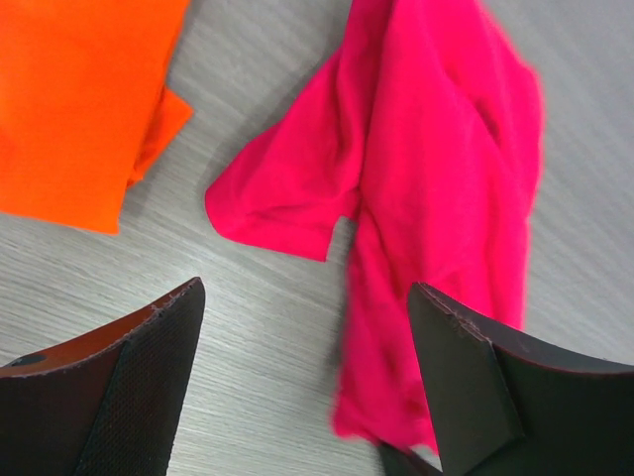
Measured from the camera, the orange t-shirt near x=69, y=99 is 7 in away.
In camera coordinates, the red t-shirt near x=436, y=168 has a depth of 10 in.
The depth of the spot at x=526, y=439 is 3 in.
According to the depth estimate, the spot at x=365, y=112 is 10 in from the camera.
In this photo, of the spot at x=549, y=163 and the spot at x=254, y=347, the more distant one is the spot at x=549, y=163.
